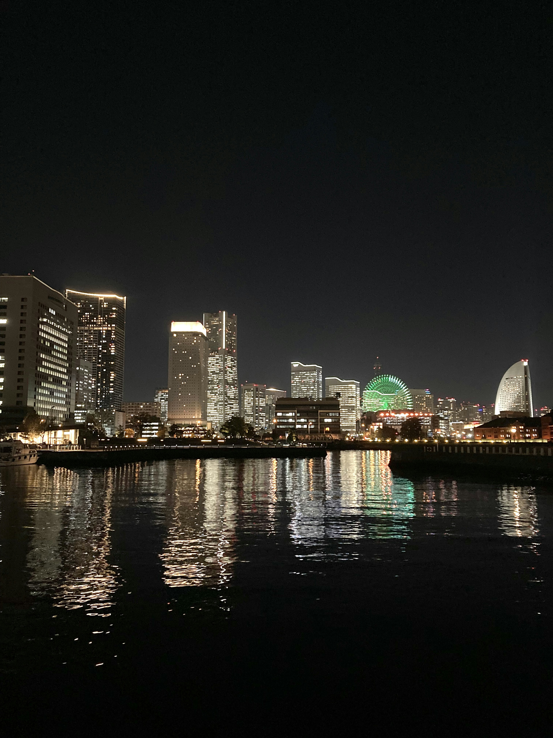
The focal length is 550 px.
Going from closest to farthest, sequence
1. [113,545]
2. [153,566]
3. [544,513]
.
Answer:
[153,566]
[113,545]
[544,513]

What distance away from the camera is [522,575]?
18.4 metres

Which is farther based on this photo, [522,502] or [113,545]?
[522,502]

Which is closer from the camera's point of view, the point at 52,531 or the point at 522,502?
the point at 52,531

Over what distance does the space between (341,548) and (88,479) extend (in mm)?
51009

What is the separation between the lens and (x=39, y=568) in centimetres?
1952

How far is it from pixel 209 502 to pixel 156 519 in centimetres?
906

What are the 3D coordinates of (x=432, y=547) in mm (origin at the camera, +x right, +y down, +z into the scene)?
(6583, 7538, 23359)

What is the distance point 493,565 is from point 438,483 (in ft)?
142

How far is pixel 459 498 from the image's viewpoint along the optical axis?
146 feet

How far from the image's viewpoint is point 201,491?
49750 mm

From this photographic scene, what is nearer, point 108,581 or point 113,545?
point 108,581

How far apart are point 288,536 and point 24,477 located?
5436 centimetres

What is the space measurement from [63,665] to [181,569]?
7.91 meters

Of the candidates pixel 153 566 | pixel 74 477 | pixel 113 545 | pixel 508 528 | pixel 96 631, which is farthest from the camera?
pixel 74 477

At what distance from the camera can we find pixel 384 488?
54062 millimetres

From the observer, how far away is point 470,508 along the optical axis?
3753 cm

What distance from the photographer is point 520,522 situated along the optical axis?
3044 cm

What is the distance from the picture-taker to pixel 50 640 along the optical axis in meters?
12.8

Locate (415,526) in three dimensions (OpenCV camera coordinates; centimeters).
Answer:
(743, 836, 2947)

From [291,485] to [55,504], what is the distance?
24200mm

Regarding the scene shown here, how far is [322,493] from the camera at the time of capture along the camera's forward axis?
4862 centimetres

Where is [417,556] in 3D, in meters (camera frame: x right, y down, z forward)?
(5.53, 7.33, 21.69)
